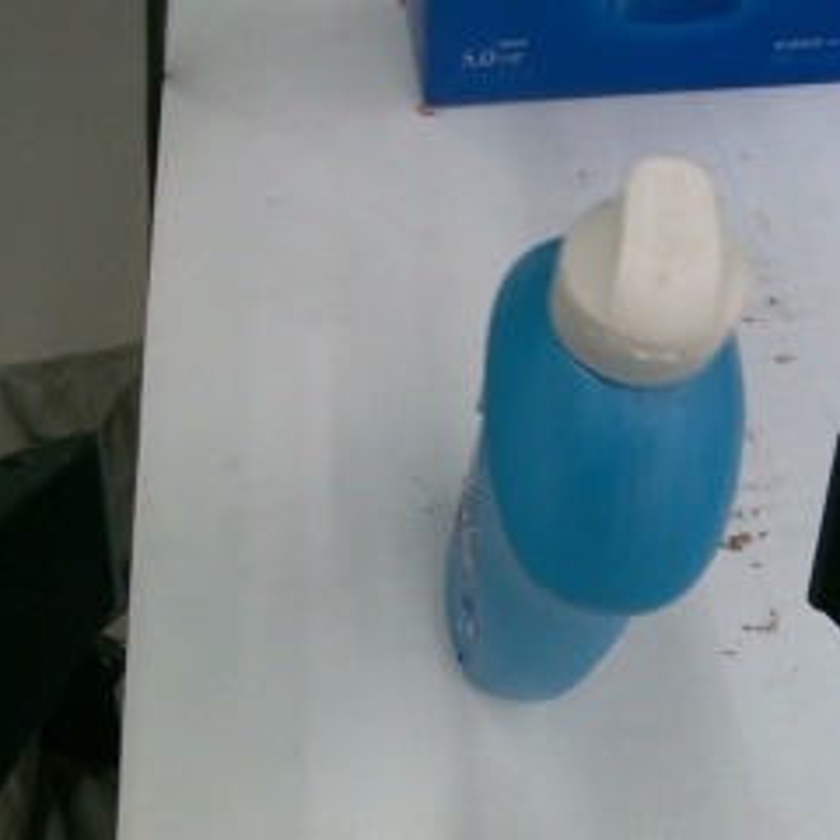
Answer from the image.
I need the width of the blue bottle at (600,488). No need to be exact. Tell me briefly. It measures about 5 cm.
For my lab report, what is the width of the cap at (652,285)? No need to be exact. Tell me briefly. Roughly 3 cm.
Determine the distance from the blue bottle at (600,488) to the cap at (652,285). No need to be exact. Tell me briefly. Around 4 cm, point to point.
